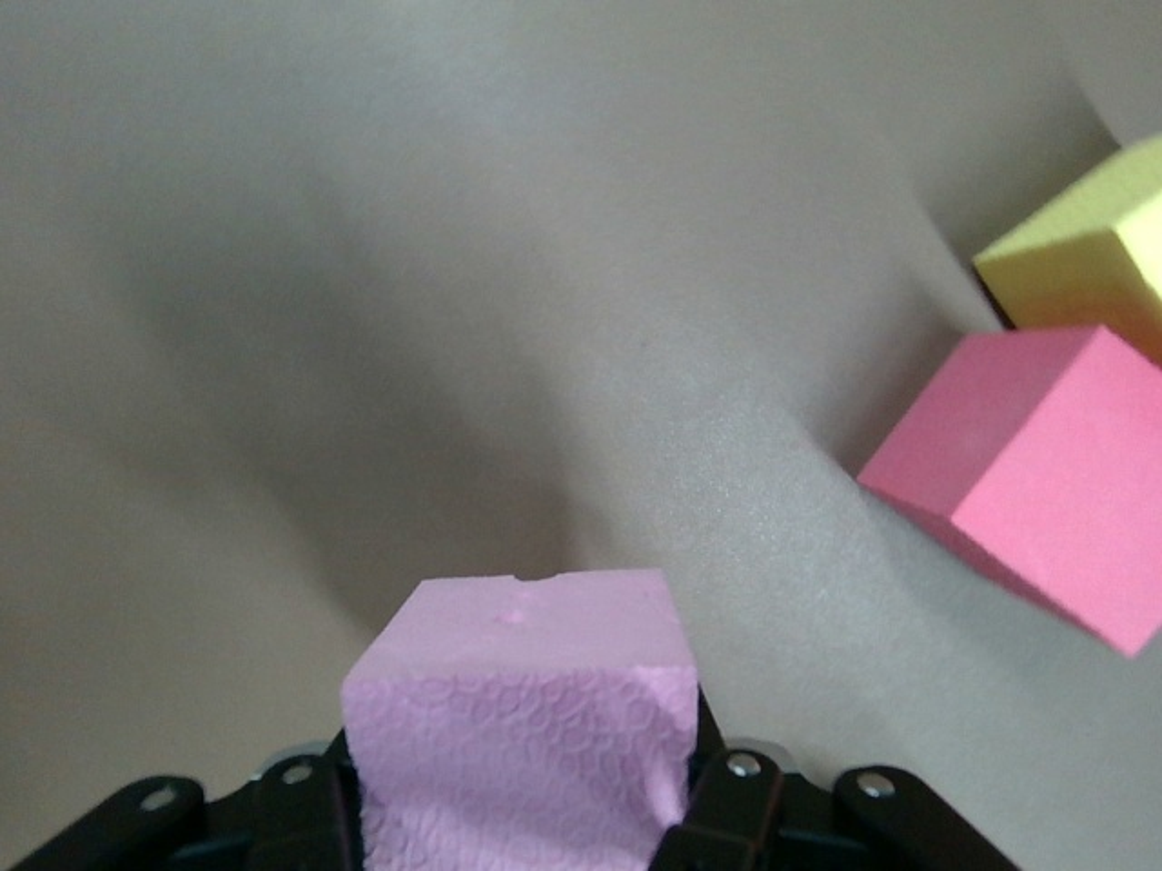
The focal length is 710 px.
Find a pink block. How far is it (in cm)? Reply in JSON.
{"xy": [521, 715], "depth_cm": 11.5}
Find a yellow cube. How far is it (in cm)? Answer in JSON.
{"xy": [1083, 262], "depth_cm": 18.2}
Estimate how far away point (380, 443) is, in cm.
22.1
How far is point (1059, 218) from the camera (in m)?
0.20
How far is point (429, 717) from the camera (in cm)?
11.6
